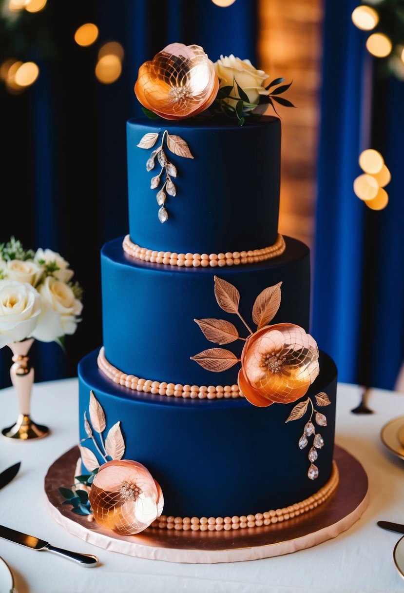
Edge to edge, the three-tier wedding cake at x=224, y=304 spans 8.8 inches.
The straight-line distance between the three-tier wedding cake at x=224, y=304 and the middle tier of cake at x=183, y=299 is 1.6 inches.
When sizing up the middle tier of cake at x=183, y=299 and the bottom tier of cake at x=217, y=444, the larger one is the bottom tier of cake.
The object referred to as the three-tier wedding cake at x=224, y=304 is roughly 17.1 inches long.
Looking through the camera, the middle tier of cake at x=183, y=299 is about 42.1 inches away.
